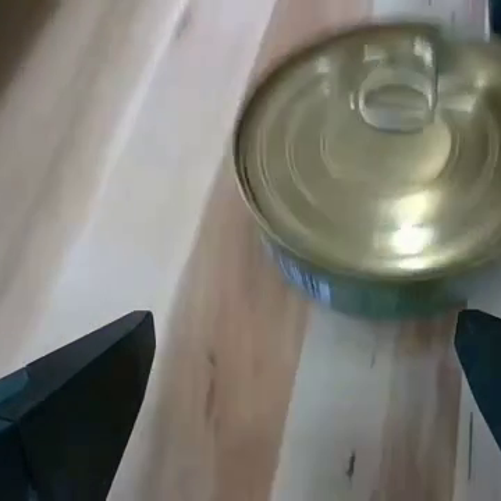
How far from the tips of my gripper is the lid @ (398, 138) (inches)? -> about 2.2 in
